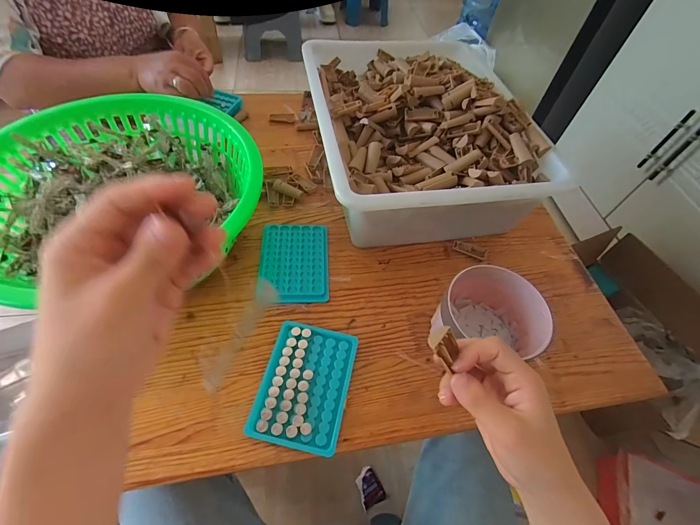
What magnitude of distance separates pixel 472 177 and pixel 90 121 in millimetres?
524

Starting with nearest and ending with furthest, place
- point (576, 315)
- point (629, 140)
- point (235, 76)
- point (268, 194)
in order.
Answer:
point (576, 315)
point (268, 194)
point (629, 140)
point (235, 76)

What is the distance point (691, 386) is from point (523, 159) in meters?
0.760

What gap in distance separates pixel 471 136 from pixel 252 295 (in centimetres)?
37.7

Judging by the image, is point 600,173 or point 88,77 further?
point 600,173

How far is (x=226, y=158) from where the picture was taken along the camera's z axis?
477 millimetres

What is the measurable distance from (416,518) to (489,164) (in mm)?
510

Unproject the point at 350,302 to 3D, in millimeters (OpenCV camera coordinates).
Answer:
(1, 53, 446)

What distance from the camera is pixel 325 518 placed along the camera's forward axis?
0.737 meters

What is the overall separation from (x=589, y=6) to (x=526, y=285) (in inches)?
44.66

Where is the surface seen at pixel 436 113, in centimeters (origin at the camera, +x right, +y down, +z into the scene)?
(13.0, -22.5, 50.3)

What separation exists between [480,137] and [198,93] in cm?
47.6

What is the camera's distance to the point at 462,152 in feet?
1.591

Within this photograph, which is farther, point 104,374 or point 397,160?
point 397,160

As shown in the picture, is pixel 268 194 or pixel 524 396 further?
pixel 268 194

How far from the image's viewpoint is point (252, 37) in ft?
5.567

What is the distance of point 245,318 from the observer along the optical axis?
41.9cm

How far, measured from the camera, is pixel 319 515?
0.739 metres

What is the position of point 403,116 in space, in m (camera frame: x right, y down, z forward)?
(0.082, -0.222, 0.507)

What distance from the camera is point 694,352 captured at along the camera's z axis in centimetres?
82.4

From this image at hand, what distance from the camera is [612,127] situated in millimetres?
1045

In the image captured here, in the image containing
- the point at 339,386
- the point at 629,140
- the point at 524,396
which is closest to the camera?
the point at 524,396

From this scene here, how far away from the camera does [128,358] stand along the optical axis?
164 mm
